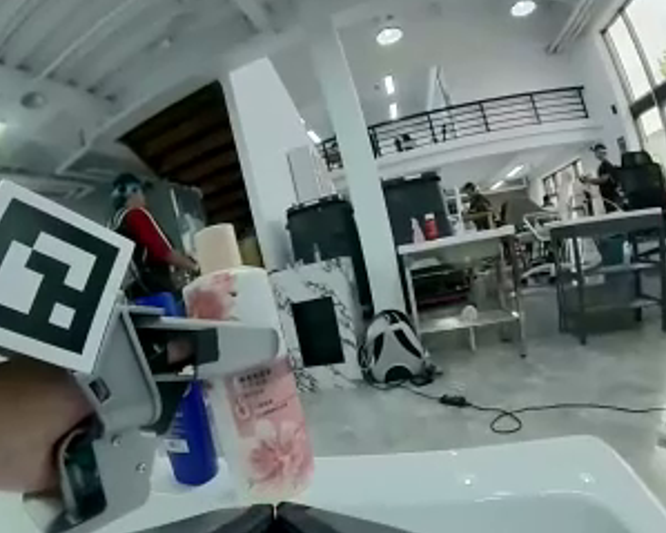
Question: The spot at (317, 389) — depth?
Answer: Around 2.1m

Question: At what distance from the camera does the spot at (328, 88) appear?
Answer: Around 2.4m

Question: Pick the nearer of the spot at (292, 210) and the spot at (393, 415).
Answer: The spot at (393, 415)

